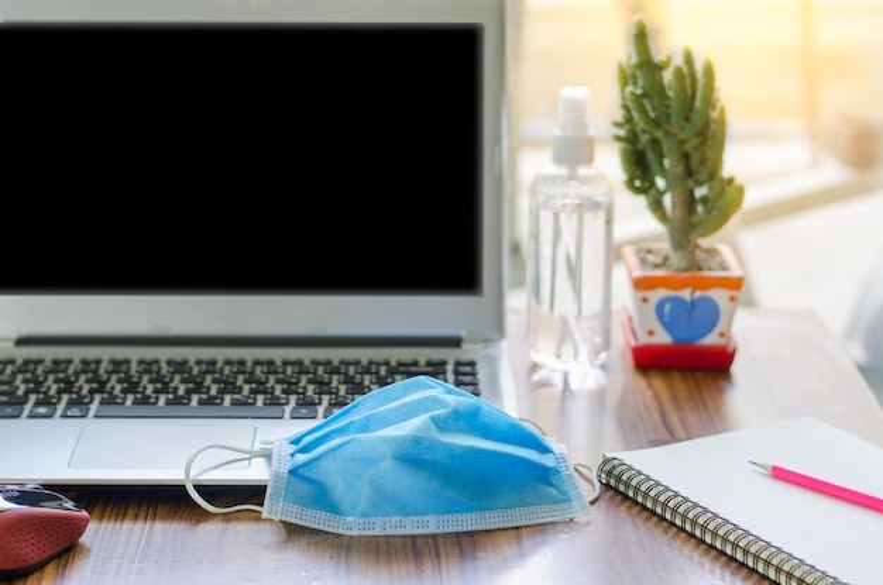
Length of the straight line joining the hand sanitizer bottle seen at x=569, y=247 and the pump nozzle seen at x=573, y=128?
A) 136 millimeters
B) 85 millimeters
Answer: B)
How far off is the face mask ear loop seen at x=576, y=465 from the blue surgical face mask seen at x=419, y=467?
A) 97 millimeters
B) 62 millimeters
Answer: A)
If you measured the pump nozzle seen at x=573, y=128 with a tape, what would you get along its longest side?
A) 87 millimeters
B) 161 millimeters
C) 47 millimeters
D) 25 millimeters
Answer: C)
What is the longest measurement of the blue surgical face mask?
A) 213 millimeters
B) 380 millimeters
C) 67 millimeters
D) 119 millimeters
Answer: A)
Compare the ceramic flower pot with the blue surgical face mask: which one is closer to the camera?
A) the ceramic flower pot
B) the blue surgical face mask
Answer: B)
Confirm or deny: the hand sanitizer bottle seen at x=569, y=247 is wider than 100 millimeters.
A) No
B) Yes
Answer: A)
